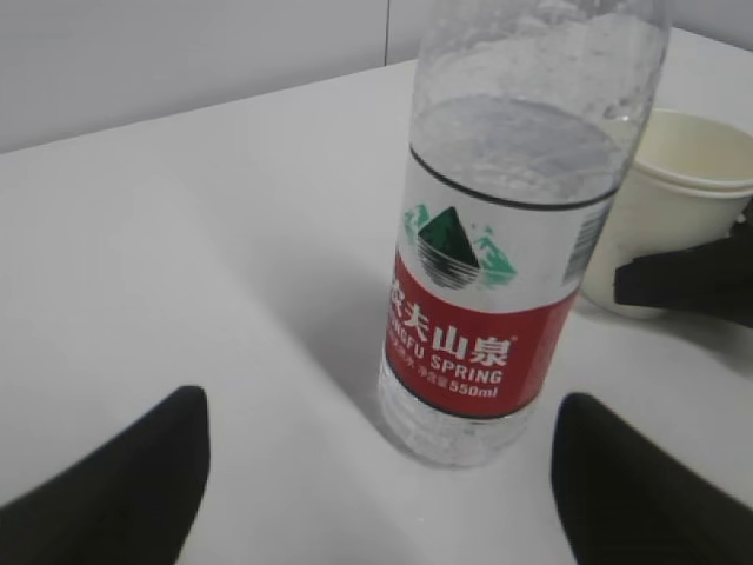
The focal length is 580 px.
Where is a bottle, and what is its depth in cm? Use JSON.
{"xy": [534, 93], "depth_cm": 13.6}
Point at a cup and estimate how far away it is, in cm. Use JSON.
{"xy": [680, 199], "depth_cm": 25.6}
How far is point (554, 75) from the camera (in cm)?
13.4
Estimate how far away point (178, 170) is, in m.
0.378
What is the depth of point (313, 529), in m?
0.195
